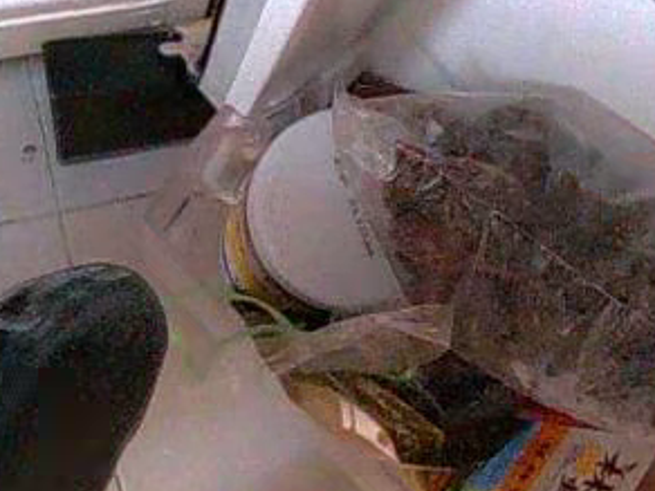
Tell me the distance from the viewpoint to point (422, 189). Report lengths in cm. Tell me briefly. In camera coordinates, point (422, 189) has a depth of 29.8 cm.
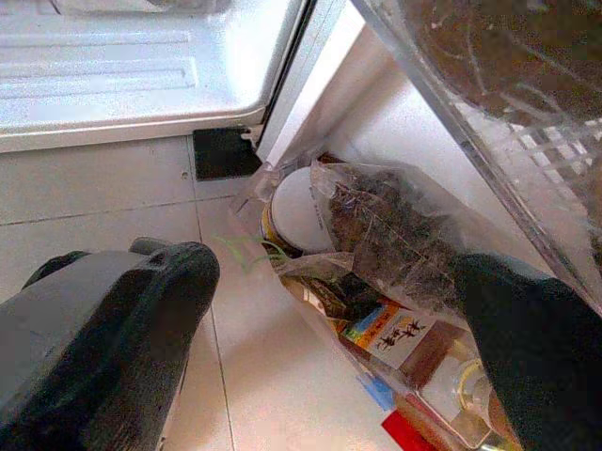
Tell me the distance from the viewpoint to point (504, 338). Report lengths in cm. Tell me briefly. In camera coordinates, point (504, 338) has a depth of 8.0 cm.
